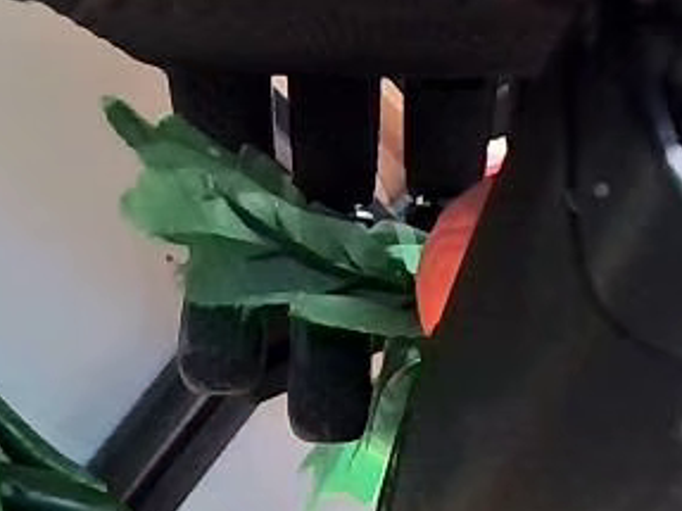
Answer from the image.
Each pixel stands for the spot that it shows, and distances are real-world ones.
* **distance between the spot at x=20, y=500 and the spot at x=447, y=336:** 61.4 centimetres
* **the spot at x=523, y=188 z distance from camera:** 6.5 centimetres
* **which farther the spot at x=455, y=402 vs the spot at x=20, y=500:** the spot at x=20, y=500
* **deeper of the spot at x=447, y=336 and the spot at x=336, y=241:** the spot at x=336, y=241
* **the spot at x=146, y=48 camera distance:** 8.3 centimetres
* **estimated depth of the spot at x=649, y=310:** 5.7 centimetres
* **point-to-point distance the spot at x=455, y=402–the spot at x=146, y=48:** 5.2 centimetres
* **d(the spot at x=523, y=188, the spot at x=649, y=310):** 1.6 centimetres
